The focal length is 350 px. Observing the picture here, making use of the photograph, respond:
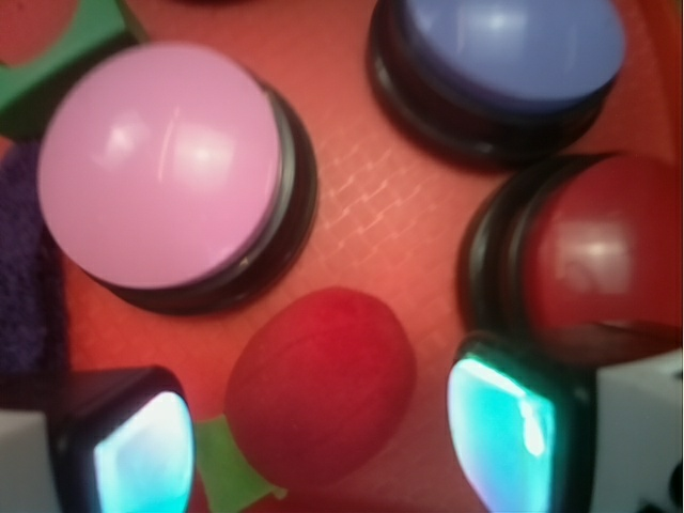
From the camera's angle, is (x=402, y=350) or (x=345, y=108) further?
(x=345, y=108)

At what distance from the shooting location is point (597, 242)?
8.7cm

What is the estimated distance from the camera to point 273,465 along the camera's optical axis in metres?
0.083

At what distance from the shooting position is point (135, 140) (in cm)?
9.3

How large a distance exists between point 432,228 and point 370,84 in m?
0.058

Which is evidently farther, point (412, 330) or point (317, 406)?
point (412, 330)

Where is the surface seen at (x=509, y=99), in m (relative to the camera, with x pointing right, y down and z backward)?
(0.051, -0.045, -0.095)

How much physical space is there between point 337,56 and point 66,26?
0.093 metres

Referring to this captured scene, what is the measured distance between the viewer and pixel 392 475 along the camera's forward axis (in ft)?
0.359

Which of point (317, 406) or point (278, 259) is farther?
point (278, 259)

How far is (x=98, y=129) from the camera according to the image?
3.70 inches

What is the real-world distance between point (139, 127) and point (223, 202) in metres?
0.032

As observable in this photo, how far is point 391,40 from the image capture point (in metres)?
0.108

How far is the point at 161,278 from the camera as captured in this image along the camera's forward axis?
90mm

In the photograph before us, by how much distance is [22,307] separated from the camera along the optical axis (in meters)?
0.111

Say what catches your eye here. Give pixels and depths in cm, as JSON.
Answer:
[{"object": "red button", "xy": [604, 252], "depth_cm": 8.7}, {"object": "red plush ball", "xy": [319, 387], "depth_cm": 7.8}]

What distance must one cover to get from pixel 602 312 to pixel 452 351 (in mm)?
44

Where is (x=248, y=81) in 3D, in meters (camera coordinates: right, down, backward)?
(-0.021, -0.050, -0.096)
